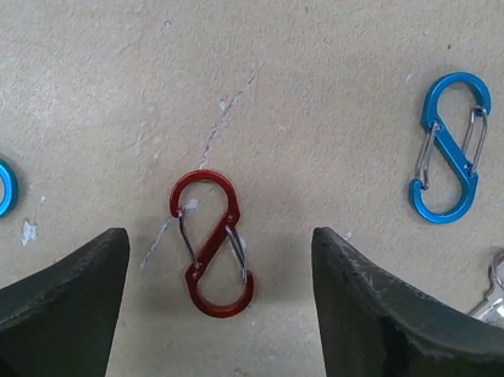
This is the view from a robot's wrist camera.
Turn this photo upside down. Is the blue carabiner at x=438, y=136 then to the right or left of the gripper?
Left.
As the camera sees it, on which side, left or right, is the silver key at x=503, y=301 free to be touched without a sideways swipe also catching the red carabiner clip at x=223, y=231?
Right.
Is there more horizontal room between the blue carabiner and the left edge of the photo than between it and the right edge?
Yes.
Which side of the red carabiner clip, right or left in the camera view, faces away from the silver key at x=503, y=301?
Left.
